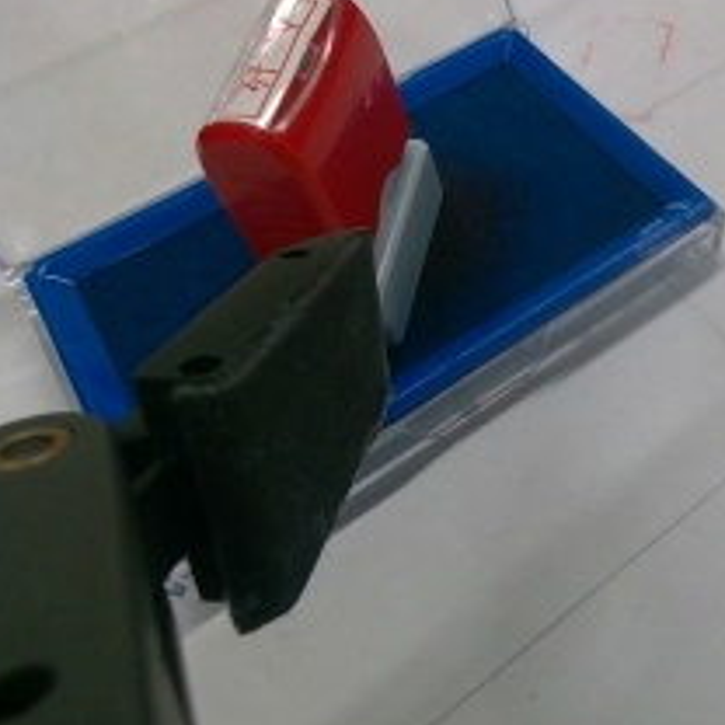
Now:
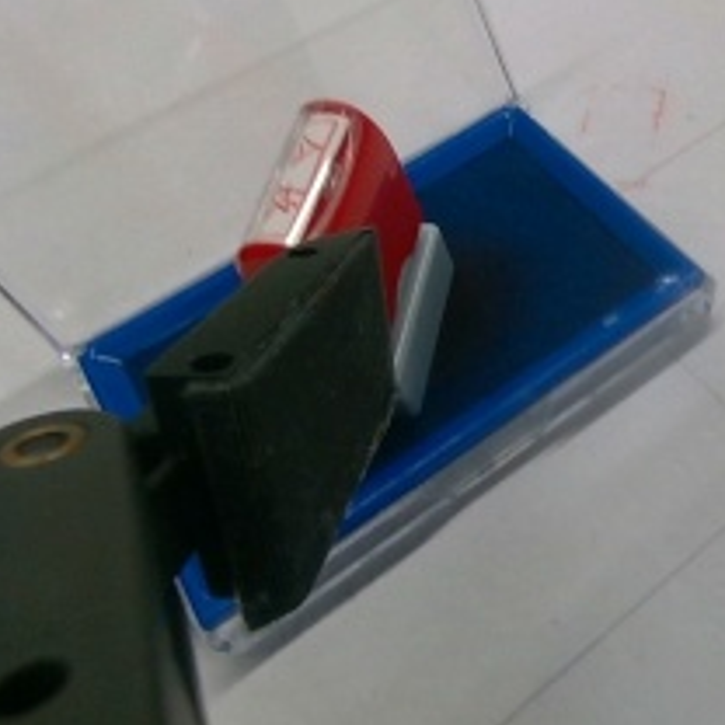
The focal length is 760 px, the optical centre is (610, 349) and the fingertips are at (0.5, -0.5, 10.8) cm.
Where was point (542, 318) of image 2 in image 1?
[537, 248]
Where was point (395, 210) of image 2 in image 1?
[379, 118]
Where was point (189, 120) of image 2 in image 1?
[161, 39]
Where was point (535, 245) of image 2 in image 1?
[531, 171]
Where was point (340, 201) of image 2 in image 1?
[317, 87]
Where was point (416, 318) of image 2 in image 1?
[400, 239]
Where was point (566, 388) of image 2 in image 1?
[562, 324]
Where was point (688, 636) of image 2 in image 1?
[692, 588]
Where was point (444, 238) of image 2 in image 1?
[433, 157]
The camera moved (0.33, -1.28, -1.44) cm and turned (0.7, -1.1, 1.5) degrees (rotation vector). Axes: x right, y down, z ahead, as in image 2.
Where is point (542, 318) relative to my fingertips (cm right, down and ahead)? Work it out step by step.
Same point in image 1: (537, 248)
Lens distortion: small
Without the rotation = (537, 248) rotated by (-0.7, 1.1, -1.5) degrees = (549, 259)
Shift in y = 259 - 318 = -59 px
Pixels from centre = 259 - 349 = -90 px
Depth = (focal length × move down - pixels from centre × move ahead) / shift = (760 × (-1.28) - (-90) × (-1.44)) / (-59) = (-972.8 - 129.6) / (-59) = -1102.4 / (-59) = 18.7 cm
Right of the camera = (x - centre x) × depth / focal length = (542 - 610) × 18.7 / 760 = -1.7 cm
Down from the camera = (y - centre y) × depth / focal length = (318 - 349) × 18.7 / 760 = -0.8 cm
From the fingertips = (right, down, depth) - fingertips = (-1.7, -0.8, 18.7) - (0.5, -0.5, 10.8) = (-2.2, -0.3, 7.9) cm
Between the fingers? no
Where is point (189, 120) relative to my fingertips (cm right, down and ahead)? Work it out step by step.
Same point in image 1: (161, 39)
Lens distortion: small
Without the rotation = (161, 39) rotated by (-0.7, 1.1, -1.5) degrees = (175, 65)
Shift in y = 65 - 120 = -55 px
Pixels from centre = 65 - 349 = -284 px
Depth = (focal length × move down - pixels from centre × move ahead) / shift = (760 × (-1.28) - (-284) × (-1.44)) / (-55) = (-972.8 - 408.96) / (-55) = -1381.76 / (-55) = 25.1 cm
Right of the camera = (x - centre x) × depth / focal length = (189 - 610) × 25.1 / 760 = -13.9 cm
Down from the camera = (y - centre y) × depth / focal length = (120 - 349) × 25.1 / 760 = -7.6 cm
From the fingertips = (right, down, depth) - fingertips = (-13.9, -7.6, 25.1) - (0.5, -0.5, 10.8) = (-14.4, -7.1, 14.3) cm
Between the fingers? no
